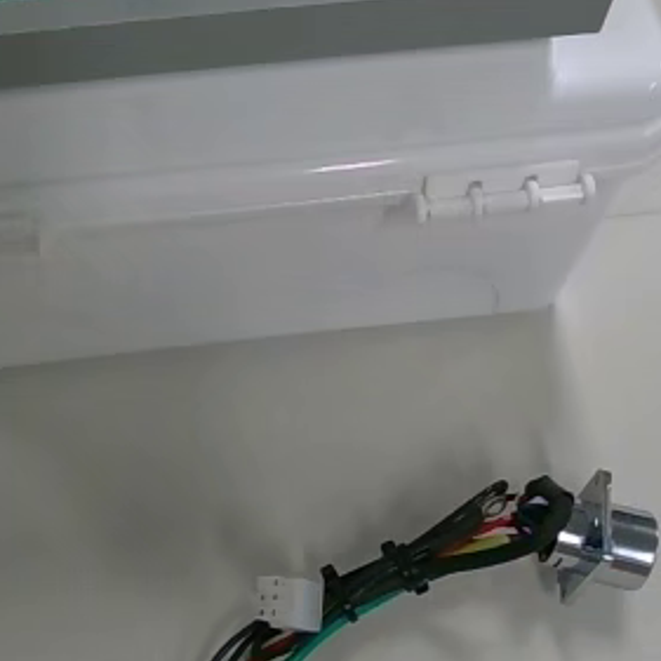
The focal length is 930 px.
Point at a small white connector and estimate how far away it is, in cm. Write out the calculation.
Position in the image: (278, 601)
Edge pixels: (290, 579), (290, 629)
Span in the image = 629 − 579 = 50 px
Physical span ≈ 1.4 cm
Depth = focal length × physical span / span in the image = 930 × 1.4 / 50 = 26.0 cm
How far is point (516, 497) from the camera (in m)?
0.296
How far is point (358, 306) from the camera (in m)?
0.321
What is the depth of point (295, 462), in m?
0.319
